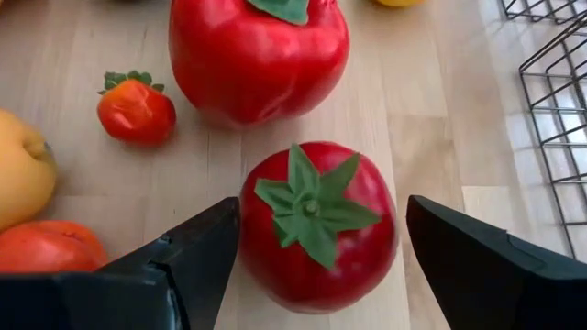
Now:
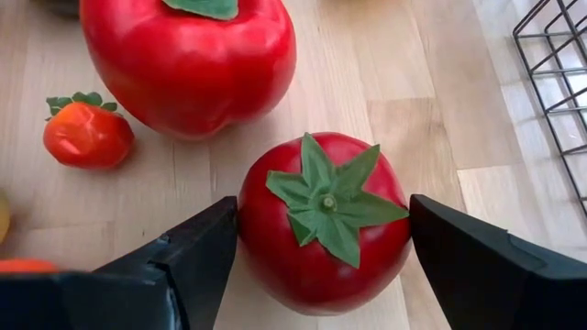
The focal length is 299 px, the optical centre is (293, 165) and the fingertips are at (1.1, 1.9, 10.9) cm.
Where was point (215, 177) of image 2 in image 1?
[246, 167]
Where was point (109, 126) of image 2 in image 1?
[159, 106]
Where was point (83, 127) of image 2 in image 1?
[138, 104]
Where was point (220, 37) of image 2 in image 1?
[293, 39]
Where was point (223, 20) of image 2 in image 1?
[296, 25]
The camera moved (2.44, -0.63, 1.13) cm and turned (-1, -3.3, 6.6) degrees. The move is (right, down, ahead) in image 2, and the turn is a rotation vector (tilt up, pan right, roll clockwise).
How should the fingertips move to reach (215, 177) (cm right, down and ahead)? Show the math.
Match in image 1: (246, 167)
Lens distortion: small
Without the rotation = (246, 167) rotated by (1, 3.3, -6.6) degrees = (264, 166)
Disparity in x = 264 − 215 = 49 px
Pixels from centre = 264 − 293 = -29 px
Depth = (focal length × move right − pixels from centre × move ahead) ÷ disparity = (299 × 2.44 − (-29) × 1.13) ÷ 49 = (729.56 − (-32.77)) ÷ 49 = 762.33 ÷ 49 = 15.6 cm
Right of the camera = (x − centre x) × depth ÷ focal length = (215 − 293) × 15.6 ÷ 299 = -4.1 cm
Down from the camera = (y − centre y) × depth ÷ focal length = (177 − 165) × 15.6 ÷ 299 = 0.6 cm
Offset = (right, down, depth) − fingertips = (-4.1, 0.6, 15.6) − (1.1, 1.9, 10.9) = (-5.2, -1.3, 4.7) cm
If I closed now, would that point be between the fingertips? no
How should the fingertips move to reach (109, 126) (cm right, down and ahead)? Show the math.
Match in image 1: (159, 106)
Lens distortion: small
Without the rotation = (159, 106) rotated by (1, 3.3, -6.6) degrees = (173, 117)
Disparity in x = 173 − 109 = 64 px
Pixels from centre = 173 − 293 = -120 px
Depth = (focal length × move right − pixels from centre × move ahead) ÷ disparity = (299 × 2.44 − (-120) × 1.13) ÷ 64 = (729.56 − (-135.6)) ÷ 64 = 865.16 ÷ 64 = 13.5 cm
Right of the camera = (x − centre x) × depth ÷ focal length = (109 − 293) × 13.5 ÷ 299 = -8.3 cm
Down from the camera = (y − centre y) × depth ÷ focal length = (126 − 165) × 13.5 ÷ 299 = -1.8 cm
Offset = (right, down, depth) − fingertips = (-8.3, -1.8, 13.5) − (1.1, 1.9, 10.9) = (-9.4, -3.7, 2.6) cm
If I closed now, would that point be between the fingertips? no
